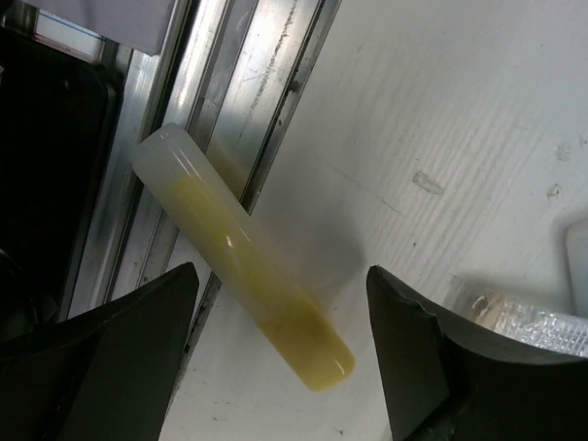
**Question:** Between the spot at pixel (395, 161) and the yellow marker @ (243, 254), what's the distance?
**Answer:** I'd say 6.4cm.

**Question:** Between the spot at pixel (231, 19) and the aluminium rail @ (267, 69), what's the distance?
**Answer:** I'd say 1.8cm.

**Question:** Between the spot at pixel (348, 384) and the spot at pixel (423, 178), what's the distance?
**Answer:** I'd say 10.2cm.

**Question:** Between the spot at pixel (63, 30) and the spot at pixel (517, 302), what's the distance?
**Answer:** I'd say 19.0cm.

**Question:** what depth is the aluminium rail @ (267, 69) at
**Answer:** It's about 12.7cm away.

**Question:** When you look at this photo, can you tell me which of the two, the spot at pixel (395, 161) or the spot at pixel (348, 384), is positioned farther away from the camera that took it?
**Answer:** The spot at pixel (348, 384) lies farther out.

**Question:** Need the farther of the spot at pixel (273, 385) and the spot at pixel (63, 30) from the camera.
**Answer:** I'd go with the spot at pixel (273, 385).

